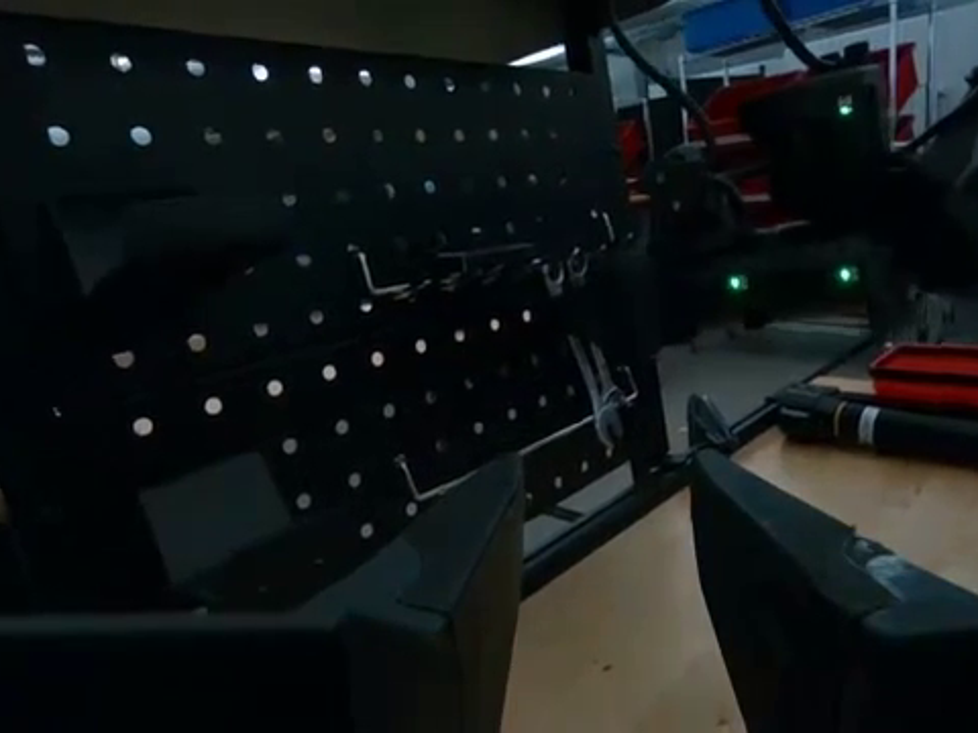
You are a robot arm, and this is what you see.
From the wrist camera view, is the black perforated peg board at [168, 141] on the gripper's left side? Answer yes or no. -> yes
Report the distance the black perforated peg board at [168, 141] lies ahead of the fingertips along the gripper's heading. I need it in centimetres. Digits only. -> 22.7
